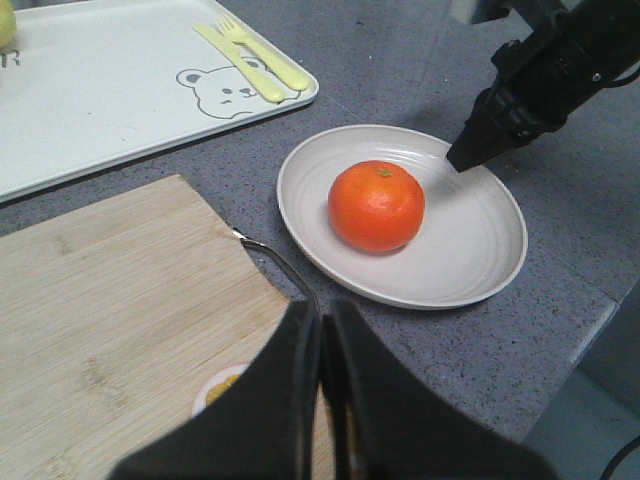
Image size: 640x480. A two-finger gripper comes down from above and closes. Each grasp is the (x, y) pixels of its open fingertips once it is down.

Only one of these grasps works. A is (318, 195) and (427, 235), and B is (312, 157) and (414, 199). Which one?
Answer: A

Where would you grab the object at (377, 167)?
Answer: [[318, 191], [430, 230]]

